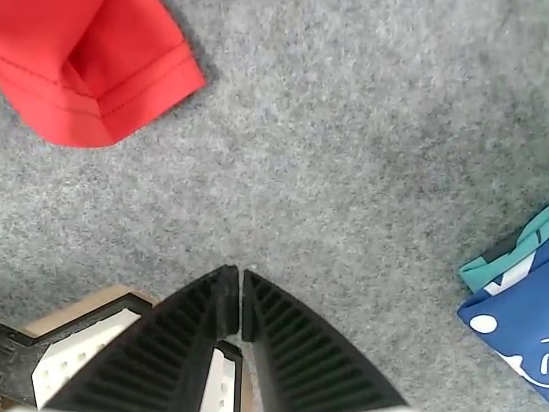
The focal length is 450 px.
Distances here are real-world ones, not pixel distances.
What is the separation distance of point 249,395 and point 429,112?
0.18 meters

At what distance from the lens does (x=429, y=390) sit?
0.26m

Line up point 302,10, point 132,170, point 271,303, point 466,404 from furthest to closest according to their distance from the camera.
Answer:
1. point 466,404
2. point 132,170
3. point 302,10
4. point 271,303

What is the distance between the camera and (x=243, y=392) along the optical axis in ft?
0.84

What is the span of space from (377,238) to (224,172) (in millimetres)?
82

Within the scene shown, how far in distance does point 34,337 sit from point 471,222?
0.755 ft

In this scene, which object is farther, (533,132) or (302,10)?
(533,132)

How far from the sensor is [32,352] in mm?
235

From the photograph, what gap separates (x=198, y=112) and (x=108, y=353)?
5.02 inches

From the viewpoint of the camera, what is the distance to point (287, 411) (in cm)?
8.2

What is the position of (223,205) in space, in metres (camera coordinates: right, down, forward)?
(-0.024, 0.000, 0.213)

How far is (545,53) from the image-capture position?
195mm

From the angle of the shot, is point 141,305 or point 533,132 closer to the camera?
point 533,132

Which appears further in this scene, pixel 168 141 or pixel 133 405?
pixel 168 141

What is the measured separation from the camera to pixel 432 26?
0.19 metres

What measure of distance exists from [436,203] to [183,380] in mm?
163

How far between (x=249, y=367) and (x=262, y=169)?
0.12m

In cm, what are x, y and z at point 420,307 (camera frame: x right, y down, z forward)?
(7.7, 5.3, 23.7)

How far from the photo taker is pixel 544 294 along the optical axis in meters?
0.20

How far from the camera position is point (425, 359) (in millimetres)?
249

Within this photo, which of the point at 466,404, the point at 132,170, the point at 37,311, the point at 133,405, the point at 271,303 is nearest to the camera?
the point at 133,405

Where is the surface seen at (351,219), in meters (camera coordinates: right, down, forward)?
(0.037, 0.007, 0.218)

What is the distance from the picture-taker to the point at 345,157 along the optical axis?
207 millimetres
